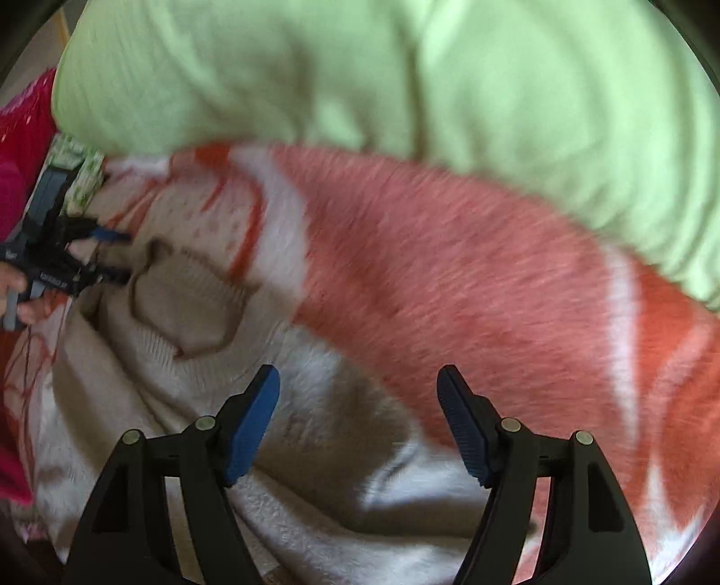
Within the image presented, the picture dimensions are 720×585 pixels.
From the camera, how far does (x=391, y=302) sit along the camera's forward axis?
15.9cm

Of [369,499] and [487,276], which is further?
[487,276]

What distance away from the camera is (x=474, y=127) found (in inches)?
4.16

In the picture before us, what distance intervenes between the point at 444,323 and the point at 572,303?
0.252ft

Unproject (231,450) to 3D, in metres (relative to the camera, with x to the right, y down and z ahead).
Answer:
(-0.036, 0.044, 0.064)

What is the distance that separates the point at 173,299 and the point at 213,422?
138 mm

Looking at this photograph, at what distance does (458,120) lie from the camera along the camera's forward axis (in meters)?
0.108

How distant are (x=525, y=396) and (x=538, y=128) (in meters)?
0.131

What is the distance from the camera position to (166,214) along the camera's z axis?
0.234 m

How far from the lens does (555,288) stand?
12.3 cm

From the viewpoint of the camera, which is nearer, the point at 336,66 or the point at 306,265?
the point at 336,66

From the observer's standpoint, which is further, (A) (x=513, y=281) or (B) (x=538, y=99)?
(A) (x=513, y=281)

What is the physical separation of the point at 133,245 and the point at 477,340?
315 mm

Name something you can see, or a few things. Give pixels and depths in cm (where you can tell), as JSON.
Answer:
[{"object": "green checked cloth", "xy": [83, 176]}, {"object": "small beige knit sweater", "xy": [189, 311], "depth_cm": 16.4}, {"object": "red garment", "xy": [23, 149]}]

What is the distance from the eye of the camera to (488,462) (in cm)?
6.1

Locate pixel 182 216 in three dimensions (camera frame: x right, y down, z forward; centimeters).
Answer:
(-17.0, -7.7, 22.3)

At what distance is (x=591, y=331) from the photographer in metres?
0.115

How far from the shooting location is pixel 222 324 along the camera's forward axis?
0.161 m
